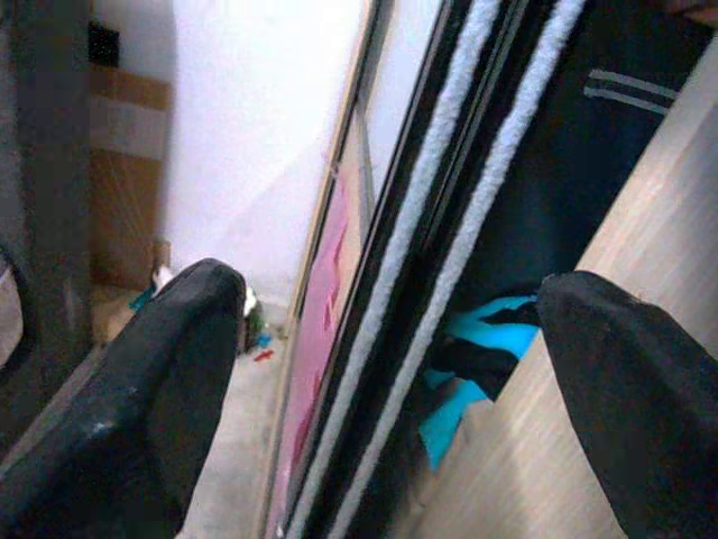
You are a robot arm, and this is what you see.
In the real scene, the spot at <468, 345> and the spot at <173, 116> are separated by eighty-nine centimetres, point to point.
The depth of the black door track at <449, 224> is twenty-six centimetres.
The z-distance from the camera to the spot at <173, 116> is one hundred five centimetres.
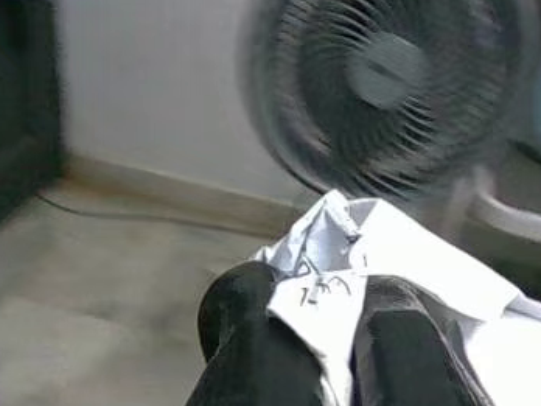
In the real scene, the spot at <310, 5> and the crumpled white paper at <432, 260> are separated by forty-nine centimetres, point to point.
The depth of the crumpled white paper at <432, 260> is ten centimetres.
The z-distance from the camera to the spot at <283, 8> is fifty-six centimetres.
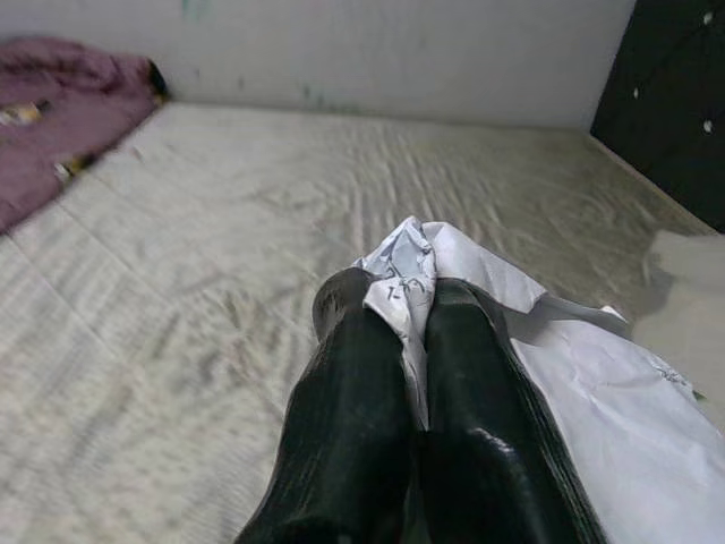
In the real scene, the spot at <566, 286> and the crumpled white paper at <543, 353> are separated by sixty-eight centimetres, point to point.
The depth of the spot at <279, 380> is fifty-three centimetres.
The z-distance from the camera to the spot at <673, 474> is eight centimetres.
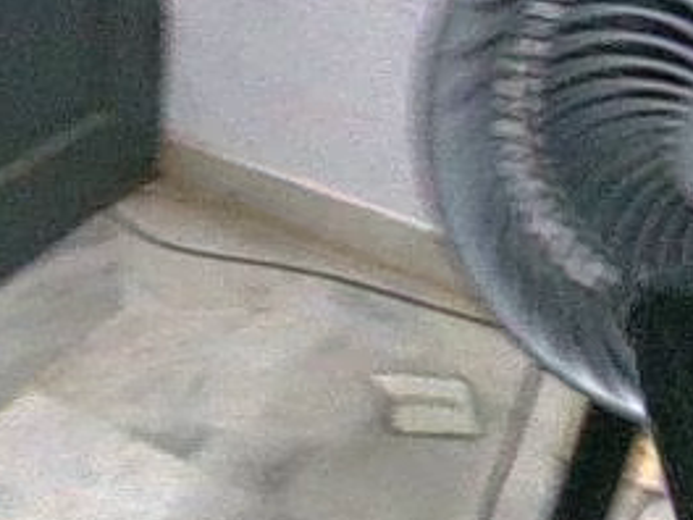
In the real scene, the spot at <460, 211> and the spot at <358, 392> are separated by eighty-one centimetres, point to point.
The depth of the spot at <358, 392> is one hundred twenty-five centimetres.
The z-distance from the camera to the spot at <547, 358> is forty-seven centimetres.
